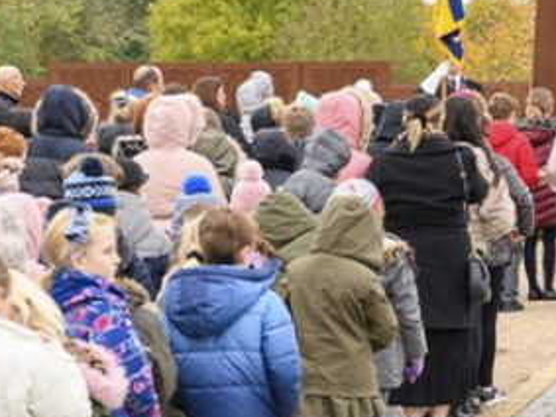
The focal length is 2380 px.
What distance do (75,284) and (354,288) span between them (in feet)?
7.21

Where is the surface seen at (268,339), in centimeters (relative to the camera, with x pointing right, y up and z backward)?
(-4, -48, -871)

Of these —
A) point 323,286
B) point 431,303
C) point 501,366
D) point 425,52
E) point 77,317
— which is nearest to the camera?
point 77,317

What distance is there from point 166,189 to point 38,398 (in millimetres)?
5664

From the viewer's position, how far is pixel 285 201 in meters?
10.7

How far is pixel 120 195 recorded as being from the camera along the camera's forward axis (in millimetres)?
10963

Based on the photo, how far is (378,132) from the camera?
1443 centimetres

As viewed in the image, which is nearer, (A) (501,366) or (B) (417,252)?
(B) (417,252)

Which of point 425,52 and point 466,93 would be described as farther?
point 425,52

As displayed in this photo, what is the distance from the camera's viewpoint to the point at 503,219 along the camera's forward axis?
14334mm

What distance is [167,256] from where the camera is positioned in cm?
1128

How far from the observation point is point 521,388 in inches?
597

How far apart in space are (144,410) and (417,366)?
3.76 meters

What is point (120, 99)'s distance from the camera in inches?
683

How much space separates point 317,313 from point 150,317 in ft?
4.91

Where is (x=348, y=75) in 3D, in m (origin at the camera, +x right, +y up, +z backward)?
(1.17, 2.20, -39.44)

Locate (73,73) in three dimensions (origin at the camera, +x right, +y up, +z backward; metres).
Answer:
(-3.46, 2.28, -40.48)

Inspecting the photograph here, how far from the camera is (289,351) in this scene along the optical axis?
28.6ft

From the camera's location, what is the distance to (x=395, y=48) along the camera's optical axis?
76251 millimetres

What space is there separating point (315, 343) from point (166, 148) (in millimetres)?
2986

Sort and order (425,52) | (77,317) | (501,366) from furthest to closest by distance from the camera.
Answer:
1. (425,52)
2. (501,366)
3. (77,317)

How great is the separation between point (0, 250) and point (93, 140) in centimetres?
614

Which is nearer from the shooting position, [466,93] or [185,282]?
[185,282]
